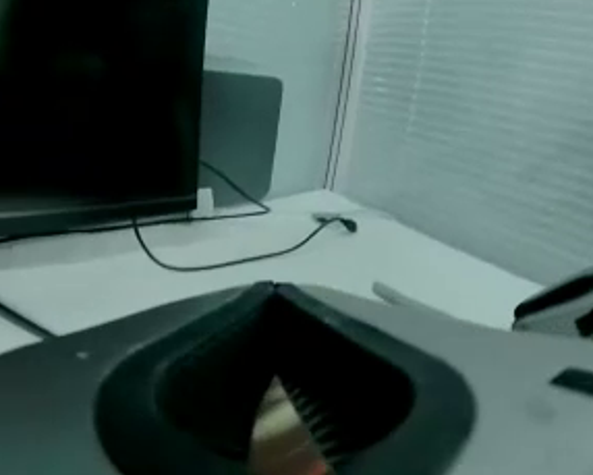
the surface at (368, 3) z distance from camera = 56.6 cm
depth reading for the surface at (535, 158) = 46.1 cm
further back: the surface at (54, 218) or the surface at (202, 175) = The surface at (202, 175)
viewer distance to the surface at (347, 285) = 45.0 cm
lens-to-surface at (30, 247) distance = 36.0 cm
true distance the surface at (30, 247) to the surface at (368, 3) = 80.1 cm
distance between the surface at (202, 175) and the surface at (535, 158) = 56.5 cm
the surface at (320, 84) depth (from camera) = 62.2 cm
